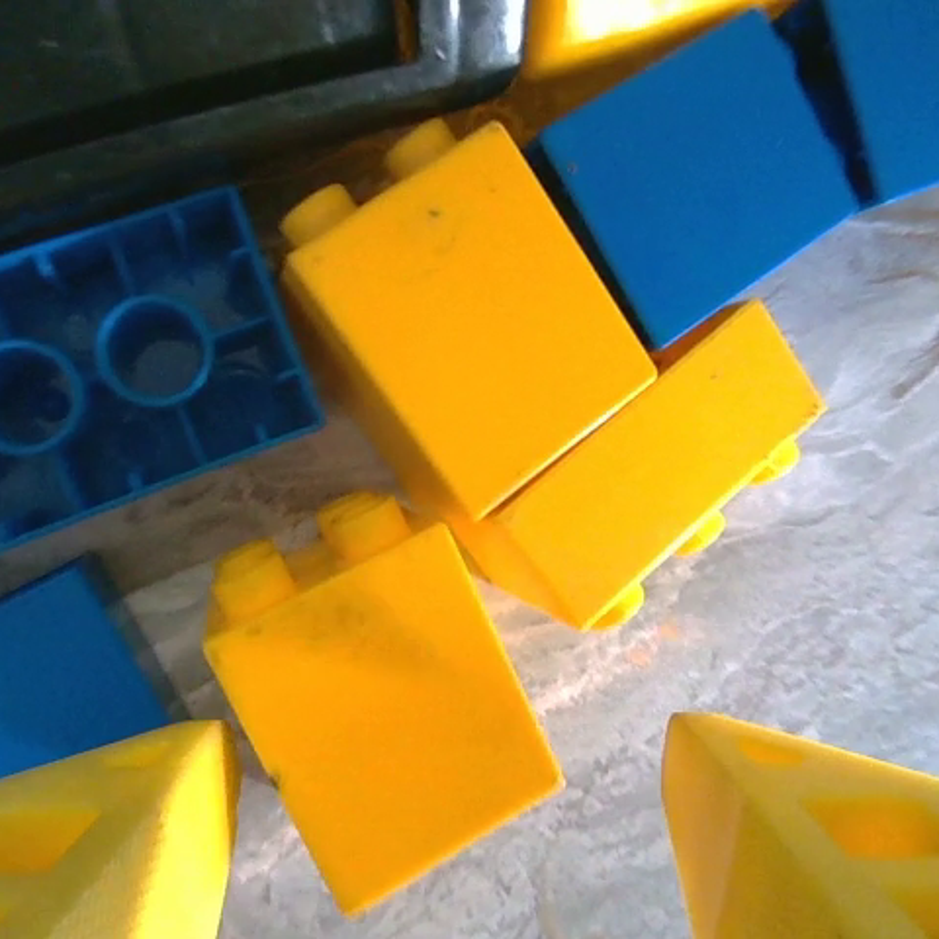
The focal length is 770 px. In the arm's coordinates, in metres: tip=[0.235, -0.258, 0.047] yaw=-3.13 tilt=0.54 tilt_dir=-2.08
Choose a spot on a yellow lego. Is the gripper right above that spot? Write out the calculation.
Yellow lego: pixel (376, 724)
Spot straight below the gripper: (440, 751)
Gap right in the image ≈ -0.008 m
Gap up in the image ≈ 0.004 m
Image right, in the arm's axes = (cos(yaw), sin(yaw)) = (cos(-3.13), sin(-3.13)) = (-1.000, -0.012)
Image up, in the arm's axes = (-sin(yaw), cos(yaw)) = (0.012, -1.000)
Move = gap right × image right + gap up × image up = -0.008 × (-1.000, -0.012) + 0.004 × (0.012, -1.000) = (0.008, -0.004) m
New position = tip + move = (0.235, -0.258) + (0.008, -0.004) = (0.243, -0.262) m
Distance to move = √(0.008² + (-0.004)²) = 0.009 m
Lined up (within 0.02 m)? 0.009 < 0.02, so yes
